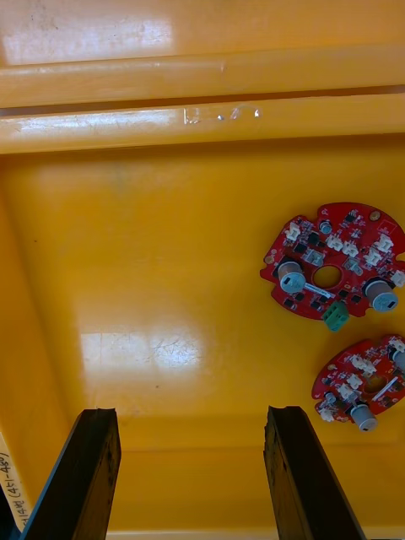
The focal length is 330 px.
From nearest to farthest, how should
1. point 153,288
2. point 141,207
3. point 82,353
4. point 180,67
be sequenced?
point 180,67, point 141,207, point 153,288, point 82,353

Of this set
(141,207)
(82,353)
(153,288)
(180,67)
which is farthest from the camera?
(82,353)

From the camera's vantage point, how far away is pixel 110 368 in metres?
0.270

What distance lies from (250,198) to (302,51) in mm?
96

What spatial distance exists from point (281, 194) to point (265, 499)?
247 millimetres

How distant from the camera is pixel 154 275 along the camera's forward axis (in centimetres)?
23.5

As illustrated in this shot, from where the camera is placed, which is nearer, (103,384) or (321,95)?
(321,95)

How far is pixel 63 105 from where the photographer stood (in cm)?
13.6

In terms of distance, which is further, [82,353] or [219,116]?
[82,353]

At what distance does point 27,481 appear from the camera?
0.232m

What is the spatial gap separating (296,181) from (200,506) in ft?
0.874

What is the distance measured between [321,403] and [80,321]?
200 millimetres

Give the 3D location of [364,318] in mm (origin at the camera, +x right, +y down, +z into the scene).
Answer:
(127, 42, 247)

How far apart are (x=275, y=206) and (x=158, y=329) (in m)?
0.125

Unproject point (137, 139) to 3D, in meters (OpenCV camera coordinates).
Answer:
(-0.025, -0.052, 0.141)

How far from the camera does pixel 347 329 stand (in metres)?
0.251

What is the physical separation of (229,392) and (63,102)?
9.51 inches

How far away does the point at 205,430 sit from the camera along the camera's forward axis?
0.296m

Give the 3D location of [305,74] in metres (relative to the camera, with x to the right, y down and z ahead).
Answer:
(0.043, -0.074, 0.129)

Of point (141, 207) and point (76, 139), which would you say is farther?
point (141, 207)

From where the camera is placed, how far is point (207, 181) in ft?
0.684

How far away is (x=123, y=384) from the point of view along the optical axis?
277 millimetres

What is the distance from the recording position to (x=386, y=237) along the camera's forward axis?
0.205 meters
